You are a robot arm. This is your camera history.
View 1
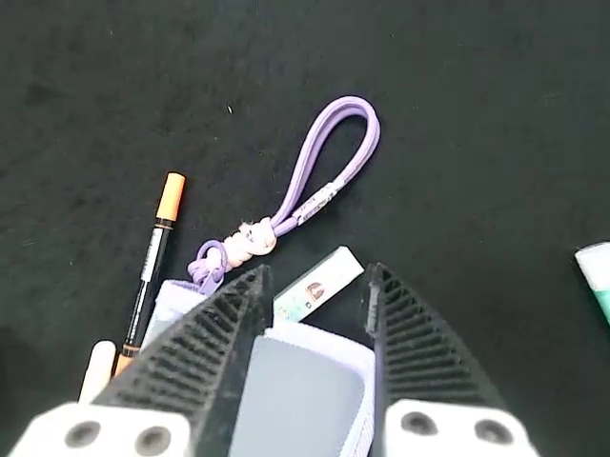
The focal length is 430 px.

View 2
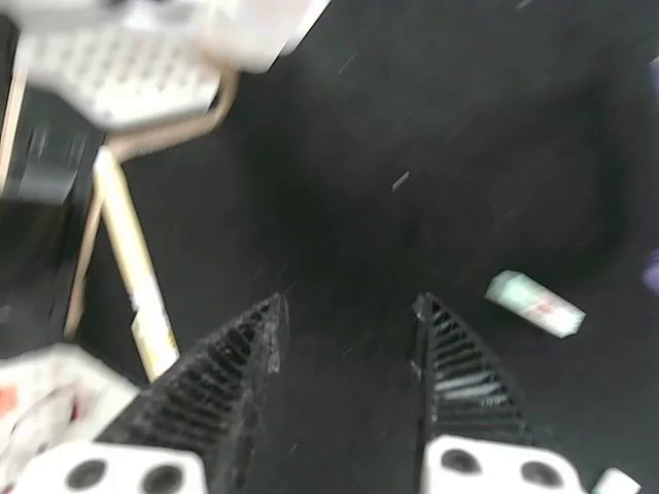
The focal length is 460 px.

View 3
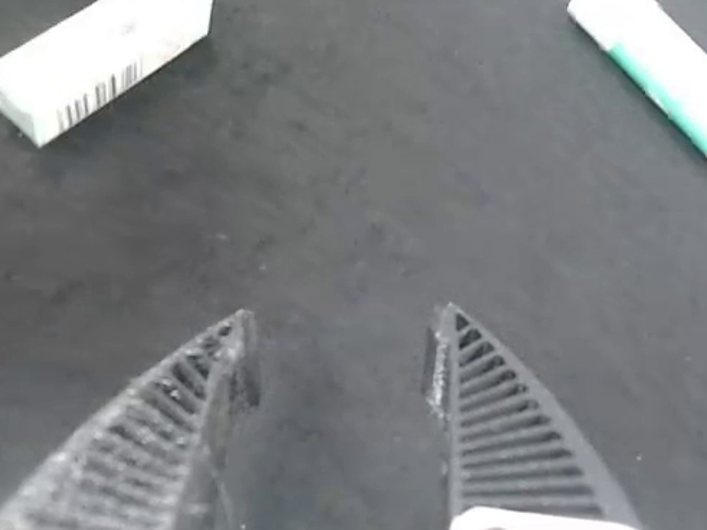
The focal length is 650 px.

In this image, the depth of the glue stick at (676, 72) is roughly 21.2 centimetres.
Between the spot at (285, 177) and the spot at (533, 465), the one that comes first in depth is the spot at (533, 465).
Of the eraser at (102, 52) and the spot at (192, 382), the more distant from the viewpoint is the eraser at (102, 52).
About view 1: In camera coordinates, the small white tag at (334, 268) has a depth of 22.8 centimetres.
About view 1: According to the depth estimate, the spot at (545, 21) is 26.5 centimetres from the camera.
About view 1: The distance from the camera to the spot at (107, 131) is 23.7 centimetres.
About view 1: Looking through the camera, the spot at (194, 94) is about 24.4 centimetres away.
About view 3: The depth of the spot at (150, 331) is 14.8 centimetres.
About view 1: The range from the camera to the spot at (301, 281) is 22.9 centimetres.
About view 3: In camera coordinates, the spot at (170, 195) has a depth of 16.3 centimetres.
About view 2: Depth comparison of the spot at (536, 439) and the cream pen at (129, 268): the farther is the cream pen at (129, 268).
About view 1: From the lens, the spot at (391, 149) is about 24.8 centimetres away.
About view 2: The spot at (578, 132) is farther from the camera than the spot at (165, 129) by 8.1 centimetres.
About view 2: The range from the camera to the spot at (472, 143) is 29.1 centimetres.
